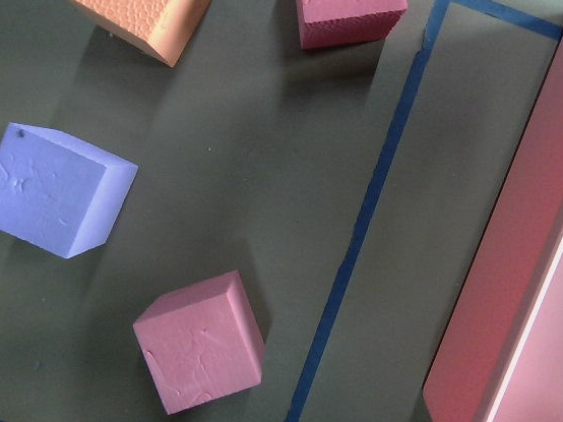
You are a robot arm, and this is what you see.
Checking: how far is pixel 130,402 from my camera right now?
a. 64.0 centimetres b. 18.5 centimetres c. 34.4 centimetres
c. 34.4 centimetres
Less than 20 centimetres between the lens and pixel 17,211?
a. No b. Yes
a. No
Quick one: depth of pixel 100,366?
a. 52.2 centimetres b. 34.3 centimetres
b. 34.3 centimetres
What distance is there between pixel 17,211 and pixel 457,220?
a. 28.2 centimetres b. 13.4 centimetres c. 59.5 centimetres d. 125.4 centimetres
a. 28.2 centimetres
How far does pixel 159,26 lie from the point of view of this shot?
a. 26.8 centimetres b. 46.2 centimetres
a. 26.8 centimetres
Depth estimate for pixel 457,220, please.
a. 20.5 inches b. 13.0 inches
b. 13.0 inches
